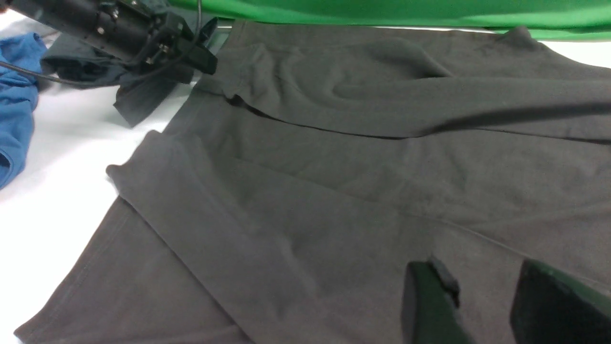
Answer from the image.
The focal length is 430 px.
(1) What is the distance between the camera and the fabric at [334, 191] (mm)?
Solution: 438
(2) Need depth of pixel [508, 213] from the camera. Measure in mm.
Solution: 391
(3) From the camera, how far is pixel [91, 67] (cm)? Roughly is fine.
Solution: 63
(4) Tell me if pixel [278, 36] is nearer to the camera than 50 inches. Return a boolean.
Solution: true
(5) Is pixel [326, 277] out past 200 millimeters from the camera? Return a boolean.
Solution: true
